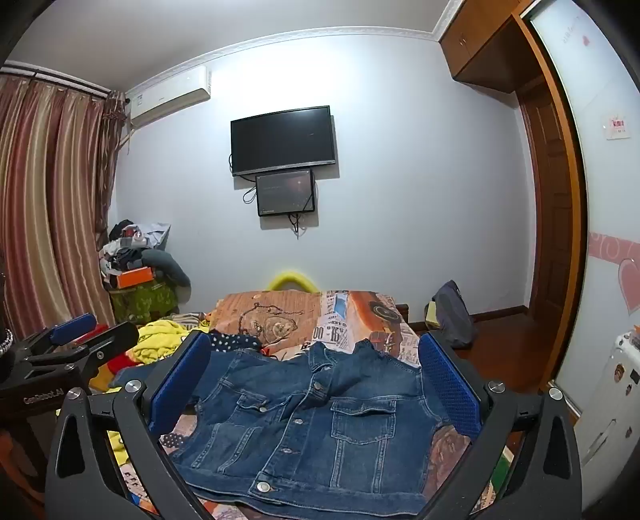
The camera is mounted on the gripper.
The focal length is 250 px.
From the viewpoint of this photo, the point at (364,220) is 1.66 metres away.
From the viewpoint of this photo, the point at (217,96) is 1.54 metres away.
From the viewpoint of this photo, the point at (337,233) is 1.69 metres away.
